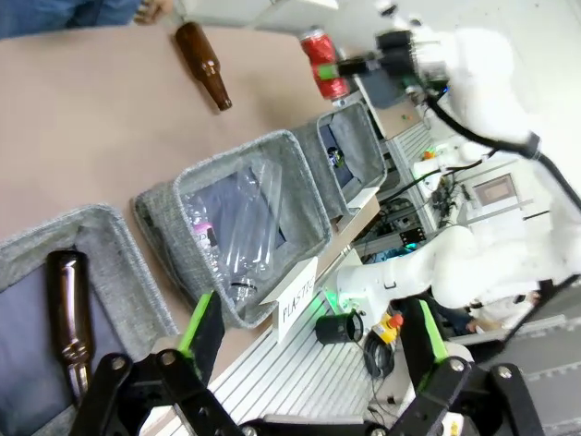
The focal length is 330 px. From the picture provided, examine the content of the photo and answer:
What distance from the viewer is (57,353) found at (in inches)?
10.71

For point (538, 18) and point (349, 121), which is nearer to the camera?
point (349, 121)

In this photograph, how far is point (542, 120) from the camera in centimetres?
176.6

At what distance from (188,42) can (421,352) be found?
0.610m

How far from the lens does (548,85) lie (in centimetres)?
164.9

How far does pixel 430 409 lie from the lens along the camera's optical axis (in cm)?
7.2

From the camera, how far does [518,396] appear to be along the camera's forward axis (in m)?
0.070

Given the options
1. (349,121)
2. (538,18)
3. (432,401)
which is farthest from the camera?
(538,18)

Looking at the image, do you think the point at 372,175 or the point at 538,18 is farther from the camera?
the point at 538,18

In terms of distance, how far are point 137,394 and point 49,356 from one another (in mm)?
298

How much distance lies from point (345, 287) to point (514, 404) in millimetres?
789

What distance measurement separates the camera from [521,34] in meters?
1.624

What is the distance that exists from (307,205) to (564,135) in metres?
2.227

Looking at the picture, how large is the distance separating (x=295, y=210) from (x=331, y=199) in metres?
0.090

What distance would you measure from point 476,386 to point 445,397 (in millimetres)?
18

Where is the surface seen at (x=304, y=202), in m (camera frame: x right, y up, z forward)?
(0.025, 0.028, 0.613)

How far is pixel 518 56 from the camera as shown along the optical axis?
170.3 centimetres

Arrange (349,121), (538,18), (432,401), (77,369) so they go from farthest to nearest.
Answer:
1. (538,18)
2. (349,121)
3. (77,369)
4. (432,401)

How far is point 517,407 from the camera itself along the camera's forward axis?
66 mm

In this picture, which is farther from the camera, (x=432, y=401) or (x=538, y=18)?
(x=538, y=18)

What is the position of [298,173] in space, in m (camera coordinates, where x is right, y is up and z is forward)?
(0.015, 0.081, 0.597)

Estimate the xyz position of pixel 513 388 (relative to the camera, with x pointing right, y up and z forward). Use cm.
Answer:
(6.5, -4.9, 7.3)

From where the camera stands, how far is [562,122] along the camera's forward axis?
66.14 inches
